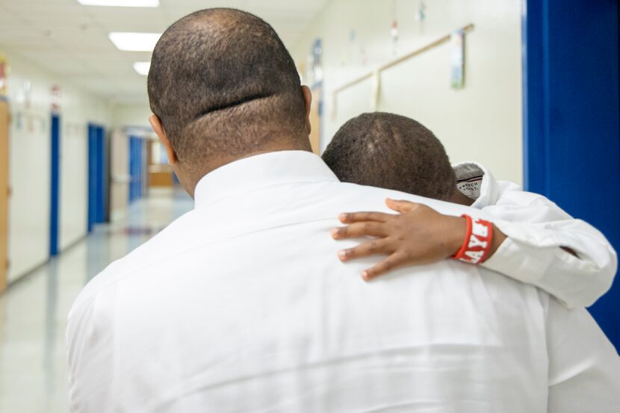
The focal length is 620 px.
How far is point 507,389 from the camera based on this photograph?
2.84 ft

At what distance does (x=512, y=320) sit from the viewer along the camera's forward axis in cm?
87

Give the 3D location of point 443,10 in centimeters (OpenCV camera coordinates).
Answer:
(67, -98, 310)

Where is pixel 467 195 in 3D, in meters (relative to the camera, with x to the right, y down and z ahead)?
(0.33, -0.02, 1.31)

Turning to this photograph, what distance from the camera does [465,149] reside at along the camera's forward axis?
291cm

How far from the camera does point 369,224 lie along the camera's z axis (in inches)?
33.8

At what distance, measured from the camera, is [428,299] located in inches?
33.5

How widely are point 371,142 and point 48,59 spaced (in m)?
8.50

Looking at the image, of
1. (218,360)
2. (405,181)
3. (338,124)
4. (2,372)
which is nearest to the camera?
(218,360)

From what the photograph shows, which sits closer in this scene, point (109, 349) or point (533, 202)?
point (109, 349)

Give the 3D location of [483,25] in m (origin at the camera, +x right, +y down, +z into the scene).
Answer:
(0.75, -0.78, 2.64)

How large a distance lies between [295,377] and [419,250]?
0.80ft

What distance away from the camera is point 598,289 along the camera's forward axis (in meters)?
0.92

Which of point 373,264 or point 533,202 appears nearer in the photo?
point 373,264

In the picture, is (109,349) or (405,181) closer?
(109,349)

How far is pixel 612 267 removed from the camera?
3.03 ft

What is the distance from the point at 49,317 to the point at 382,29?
12.2 feet

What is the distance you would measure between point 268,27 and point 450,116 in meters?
2.23

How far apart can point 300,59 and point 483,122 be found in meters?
5.44

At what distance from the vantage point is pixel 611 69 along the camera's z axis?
7.51 ft

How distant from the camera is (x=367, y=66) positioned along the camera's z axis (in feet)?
15.1

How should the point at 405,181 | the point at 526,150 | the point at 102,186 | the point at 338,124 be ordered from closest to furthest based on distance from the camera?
1. the point at 405,181
2. the point at 526,150
3. the point at 338,124
4. the point at 102,186

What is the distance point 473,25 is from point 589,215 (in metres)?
1.00
